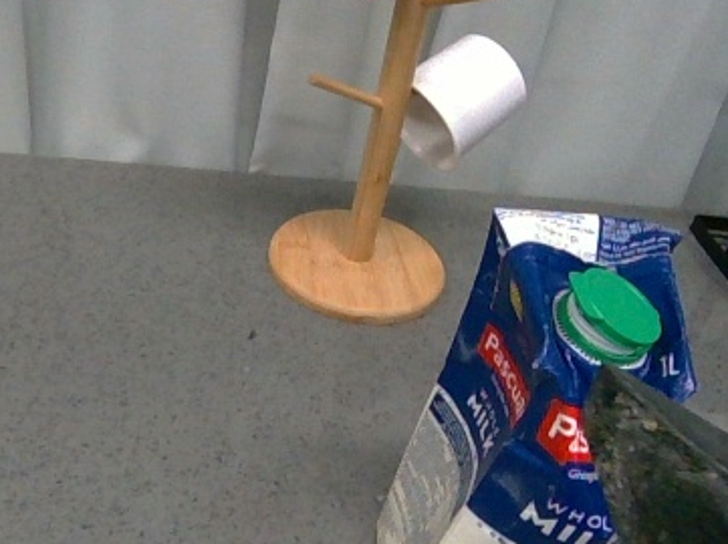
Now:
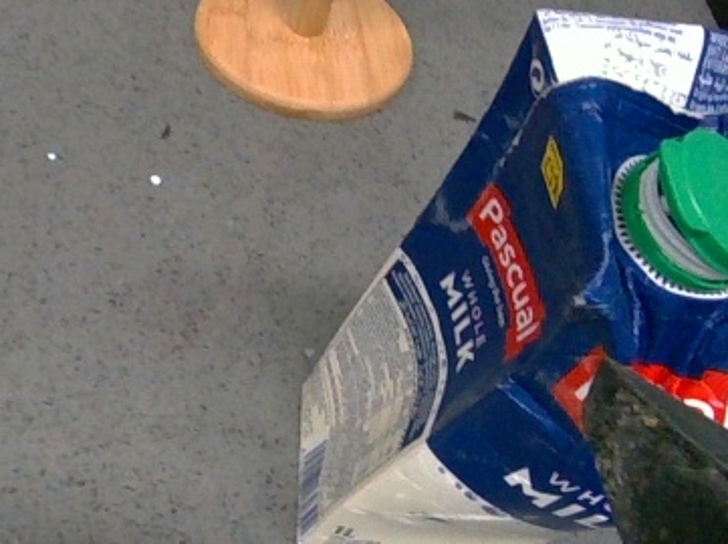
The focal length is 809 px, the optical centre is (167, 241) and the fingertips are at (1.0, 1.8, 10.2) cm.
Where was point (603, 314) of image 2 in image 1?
[552, 373]
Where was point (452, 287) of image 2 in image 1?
[475, 402]
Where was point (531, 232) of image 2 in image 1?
[512, 343]
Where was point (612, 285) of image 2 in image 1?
[554, 356]
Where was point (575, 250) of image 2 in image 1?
[532, 340]
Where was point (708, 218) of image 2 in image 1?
[604, 314]
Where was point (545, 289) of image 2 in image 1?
[524, 375]
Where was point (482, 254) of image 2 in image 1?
[491, 373]
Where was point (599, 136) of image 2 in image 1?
[536, 273]
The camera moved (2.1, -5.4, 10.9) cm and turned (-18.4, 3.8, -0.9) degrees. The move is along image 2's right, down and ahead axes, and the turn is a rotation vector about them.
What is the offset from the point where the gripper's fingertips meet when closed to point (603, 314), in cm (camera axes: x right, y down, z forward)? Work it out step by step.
Match in image 1: (552, 373)
Lens distortion: small
Without the rotation = (552, 373) rotated by (18.4, -3.8, 0.9) degrees = (487, 116)
Disparity in y = 116 - 314 = -198 px
Pixels from centre = 116 - 241 = -125 px
Depth = (focal length · move down - pixels from centre · move ahead) / disparity = (809 · (-5.4) - (-125) · 10.9) / (-198) = (-4368.6 - (-1362.5)) / (-198) = -3006.1 / (-198) = 15.2 cm
Right of the camera = (x - centre x) · depth / focal length = (603 - 167) · 15.2 / 809 = 8.2 cm
Down from the camera = (y - centre y) · depth / focal length = (314 - 241) · 15.2 / 809 = 1.4 cm
From the fingertips = (right, down, depth) - fingertips = (8.2, 1.4, 15.2) - (1.0, 1.8, 10.2) = (7.2, -0.4, 5.0) cm
Would closing now pinch that exact spot? no
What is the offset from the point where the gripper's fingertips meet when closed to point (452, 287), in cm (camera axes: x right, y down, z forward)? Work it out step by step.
Match in image 1: (475, 402)
Lens distortion: small
Without the rotation = (475, 402) rotated by (18.4, -3.8, 0.9) degrees = (411, 143)
Disparity in y = 143 - 287 = -144 px
Pixels from centre = 143 - 241 = -98 px
Depth = (focal length · move down - pixels from centre · move ahead) / disparity = (809 · (-5.4) - (-98) · 10.9) / (-144) = (-4368.6 - (-1068.2)) / (-144) = -3300.4 / (-144) = 22.9 cm
Right of the camera = (x - centre x) · depth / focal length = (452 - 167) · 22.9 / 809 = 8.1 cm
Down from the camera = (y - centre y) · depth / focal length = (287 - 241) · 22.9 / 809 = 1.3 cm
From the fingertips = (right, down, depth) - fingertips = (8.1, 1.3, 22.9) - (1.0, 1.8, 10.2) = (7.1, -0.5, 12.7) cm
Would closing now pinch that exact spot? no
